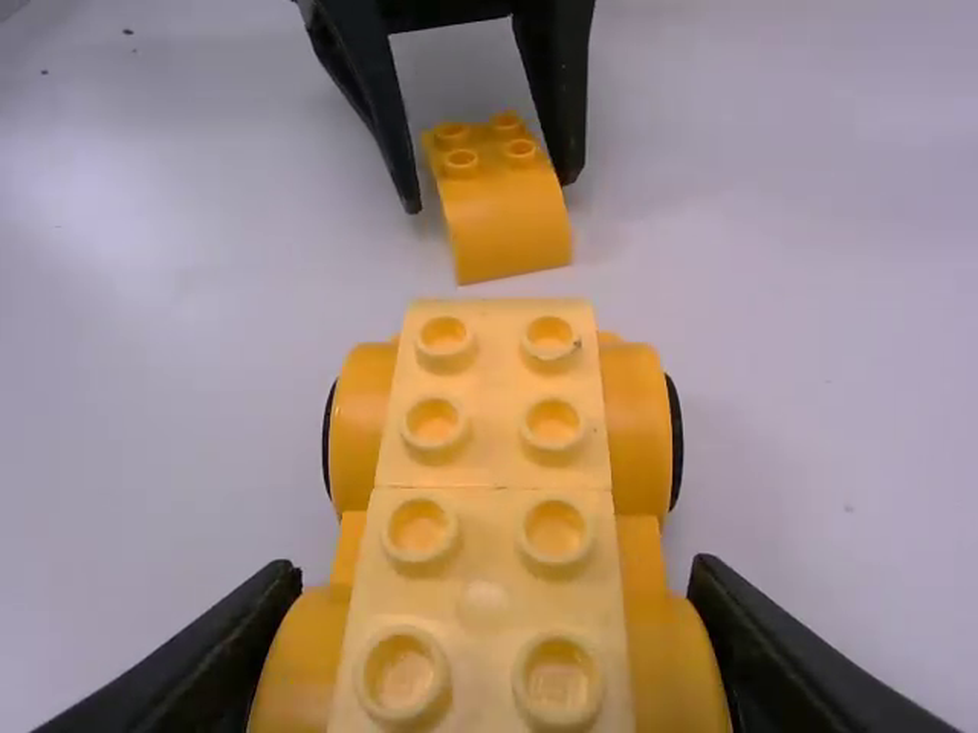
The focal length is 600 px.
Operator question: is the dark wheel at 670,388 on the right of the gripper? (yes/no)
yes
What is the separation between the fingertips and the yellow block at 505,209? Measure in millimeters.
99 mm
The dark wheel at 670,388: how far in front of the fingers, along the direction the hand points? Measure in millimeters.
22 mm
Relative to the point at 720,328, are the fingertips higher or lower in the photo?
lower
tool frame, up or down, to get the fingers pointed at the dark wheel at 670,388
up
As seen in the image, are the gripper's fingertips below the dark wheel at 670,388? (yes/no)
yes
